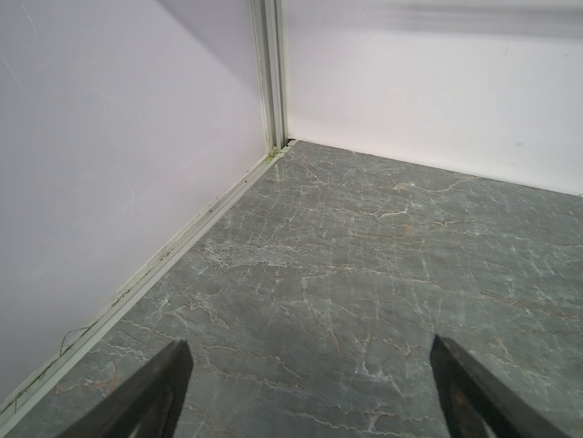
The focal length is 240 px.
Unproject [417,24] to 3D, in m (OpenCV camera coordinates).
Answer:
(0.174, -0.251, 0.326)

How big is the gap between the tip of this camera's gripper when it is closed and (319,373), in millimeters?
111

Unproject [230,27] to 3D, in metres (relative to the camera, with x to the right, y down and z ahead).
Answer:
(-0.084, -0.249, 0.344)

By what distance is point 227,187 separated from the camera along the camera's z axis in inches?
16.03

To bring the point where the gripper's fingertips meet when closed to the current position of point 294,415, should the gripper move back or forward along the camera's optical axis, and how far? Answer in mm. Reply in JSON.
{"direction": "forward", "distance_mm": 75}

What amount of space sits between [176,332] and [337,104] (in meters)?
0.394

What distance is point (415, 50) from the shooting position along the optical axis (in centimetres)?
34.1

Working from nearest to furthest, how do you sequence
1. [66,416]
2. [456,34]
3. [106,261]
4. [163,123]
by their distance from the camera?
[66,416] < [106,261] < [163,123] < [456,34]

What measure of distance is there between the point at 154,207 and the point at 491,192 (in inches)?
17.54

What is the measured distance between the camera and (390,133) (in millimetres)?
413

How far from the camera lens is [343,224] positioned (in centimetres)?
30.2

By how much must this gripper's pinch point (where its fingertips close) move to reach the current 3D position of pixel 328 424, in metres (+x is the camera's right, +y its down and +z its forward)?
(0.020, 0.079, 0.070)

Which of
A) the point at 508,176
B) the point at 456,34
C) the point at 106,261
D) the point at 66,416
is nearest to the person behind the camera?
the point at 66,416

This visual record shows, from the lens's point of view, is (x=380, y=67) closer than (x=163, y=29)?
No

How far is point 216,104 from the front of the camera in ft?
1.162

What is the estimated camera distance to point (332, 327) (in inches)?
8.31

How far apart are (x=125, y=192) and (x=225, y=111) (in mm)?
179

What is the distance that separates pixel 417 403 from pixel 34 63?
356 millimetres

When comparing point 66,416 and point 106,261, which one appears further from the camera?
point 106,261

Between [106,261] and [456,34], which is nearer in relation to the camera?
[106,261]

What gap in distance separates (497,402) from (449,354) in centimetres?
2.0

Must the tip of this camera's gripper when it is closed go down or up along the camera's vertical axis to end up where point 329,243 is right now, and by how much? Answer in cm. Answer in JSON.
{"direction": "up", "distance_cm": 2.4}

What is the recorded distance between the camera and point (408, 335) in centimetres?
20.1

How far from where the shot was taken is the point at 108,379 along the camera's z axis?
0.648ft

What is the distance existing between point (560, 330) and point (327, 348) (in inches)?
7.72

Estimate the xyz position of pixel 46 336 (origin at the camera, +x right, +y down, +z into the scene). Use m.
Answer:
(-0.215, 0.096, 0.231)

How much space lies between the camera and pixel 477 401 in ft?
0.206
